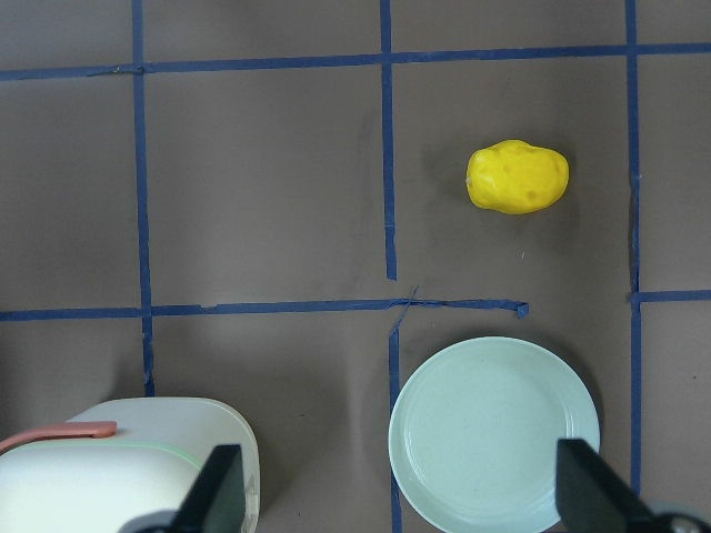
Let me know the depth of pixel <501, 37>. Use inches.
19.5 inches
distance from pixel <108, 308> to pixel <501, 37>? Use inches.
18.5 inches
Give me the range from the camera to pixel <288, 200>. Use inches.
19.8 inches
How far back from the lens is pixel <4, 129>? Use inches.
19.9 inches
